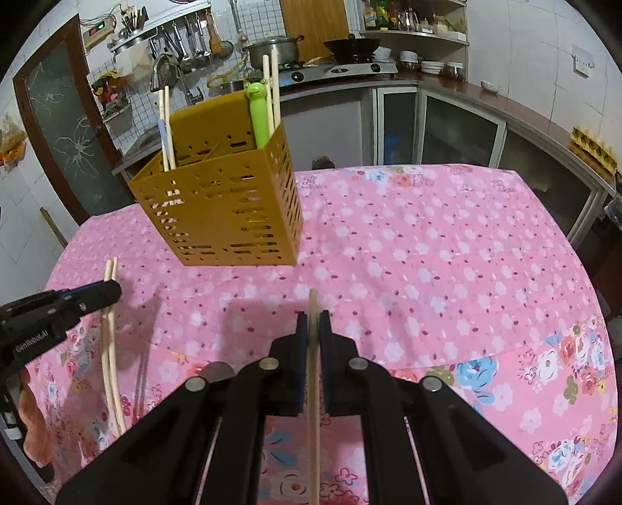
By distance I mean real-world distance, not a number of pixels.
the spot at [370, 60] / the spot at [263, 279] distance: 133.5cm.
camera range to the spot at [332, 436]: 13.7cm.
camera range gap the spot at [462, 165] over the spot at [452, 307]: 14.4cm.
measured depth of the spot at [370, 60]: 94.2cm.
the spot at [139, 358] camera range: 19.2cm.
the spot at [263, 279] z distance from camera: 23.9cm.
